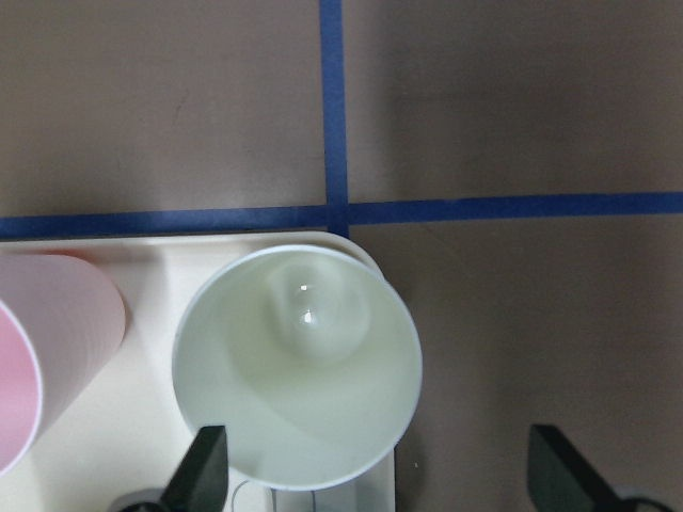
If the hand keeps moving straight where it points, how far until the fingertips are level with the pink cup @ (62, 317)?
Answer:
1.4 cm
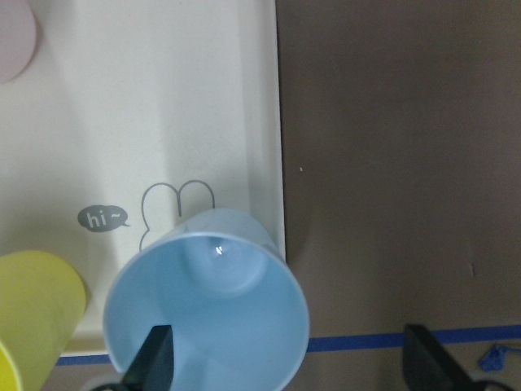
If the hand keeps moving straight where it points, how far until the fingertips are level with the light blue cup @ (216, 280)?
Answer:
5.6 cm
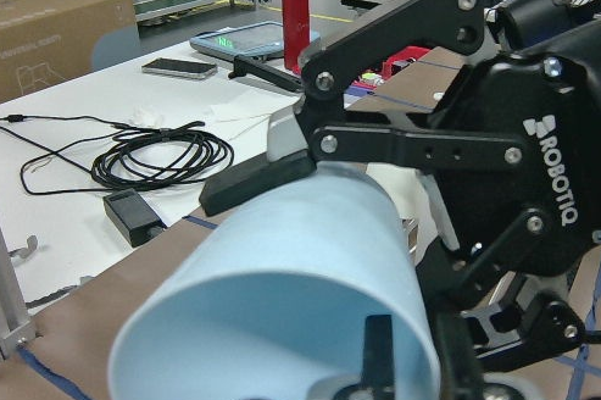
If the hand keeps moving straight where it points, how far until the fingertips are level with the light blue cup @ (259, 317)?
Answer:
3.2 cm
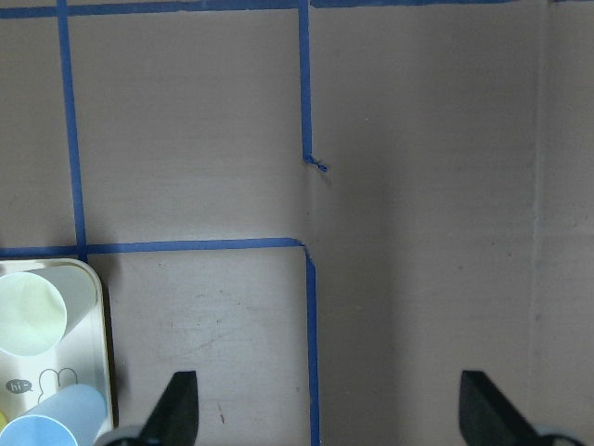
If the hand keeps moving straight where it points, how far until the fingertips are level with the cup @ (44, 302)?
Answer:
28.9 cm
